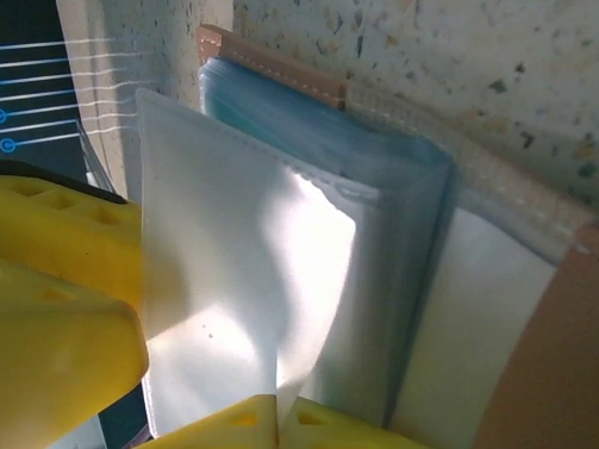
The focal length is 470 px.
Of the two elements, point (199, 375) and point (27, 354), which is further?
point (199, 375)

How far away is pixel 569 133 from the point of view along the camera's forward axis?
1.96 inches

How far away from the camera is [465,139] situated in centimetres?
6.1

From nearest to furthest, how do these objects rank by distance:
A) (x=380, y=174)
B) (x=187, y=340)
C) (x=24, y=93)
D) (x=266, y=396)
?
(x=380, y=174)
(x=266, y=396)
(x=187, y=340)
(x=24, y=93)

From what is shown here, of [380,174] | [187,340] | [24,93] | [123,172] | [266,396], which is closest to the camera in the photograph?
[380,174]

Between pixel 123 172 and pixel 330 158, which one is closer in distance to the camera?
pixel 330 158

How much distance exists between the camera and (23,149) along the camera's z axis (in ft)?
1.819

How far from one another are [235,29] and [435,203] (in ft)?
0.242

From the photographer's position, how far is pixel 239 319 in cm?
9.3

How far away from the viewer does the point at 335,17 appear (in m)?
0.079

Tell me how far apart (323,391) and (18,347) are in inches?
1.94

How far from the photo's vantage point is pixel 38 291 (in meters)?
0.073

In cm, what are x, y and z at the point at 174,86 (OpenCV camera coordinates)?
(-4.6, -5.0, 16.9)

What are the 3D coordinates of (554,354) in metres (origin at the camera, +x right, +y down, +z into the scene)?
(0.028, 0.015, 0.053)

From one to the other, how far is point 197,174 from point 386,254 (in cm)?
4.0

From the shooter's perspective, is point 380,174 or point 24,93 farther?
point 24,93

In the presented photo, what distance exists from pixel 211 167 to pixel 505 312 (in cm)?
5.2

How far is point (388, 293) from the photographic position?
2.62 inches

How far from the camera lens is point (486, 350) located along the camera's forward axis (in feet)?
0.201

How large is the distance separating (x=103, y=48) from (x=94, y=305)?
259 millimetres

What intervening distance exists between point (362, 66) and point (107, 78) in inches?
10.33

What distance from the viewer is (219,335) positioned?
0.323 ft

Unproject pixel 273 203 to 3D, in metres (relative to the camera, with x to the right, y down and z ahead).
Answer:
(-0.004, -0.003, 0.075)
